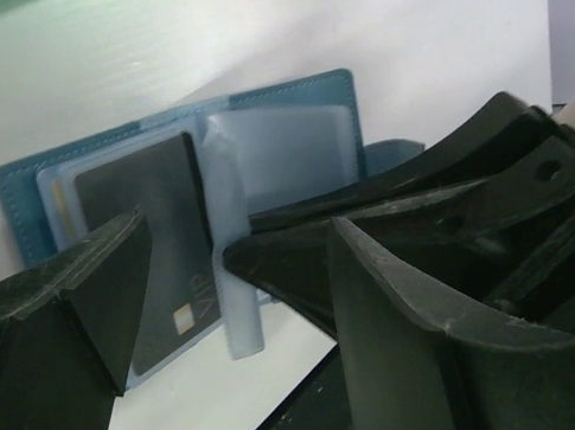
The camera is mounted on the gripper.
Forward distance along the gripper's pointing direction, fingertips to the card holder @ (x=276, y=156)? Give it in inches.

2.3 inches

lateral delta fingertips to the card holder @ (x=276, y=156)
Give it in inches.

Right by 0.6 inches

